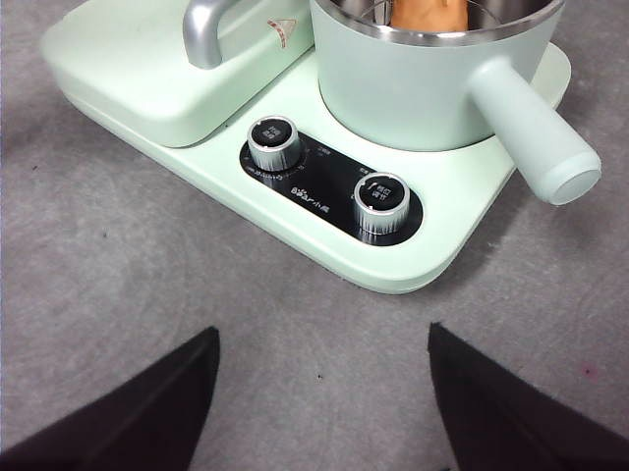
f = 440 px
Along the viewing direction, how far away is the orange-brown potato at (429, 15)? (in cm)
The orange-brown potato at (429, 15) sits about 31.8 cm away.

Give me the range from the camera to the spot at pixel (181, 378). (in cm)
Maybe 9.6 cm.

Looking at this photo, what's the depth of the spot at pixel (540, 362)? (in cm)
I'd estimate 27.6 cm.

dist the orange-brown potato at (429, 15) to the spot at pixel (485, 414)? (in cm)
30.4 cm or so.

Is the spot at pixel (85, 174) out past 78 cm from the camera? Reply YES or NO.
NO.

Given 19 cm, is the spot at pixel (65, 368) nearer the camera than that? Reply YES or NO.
NO.

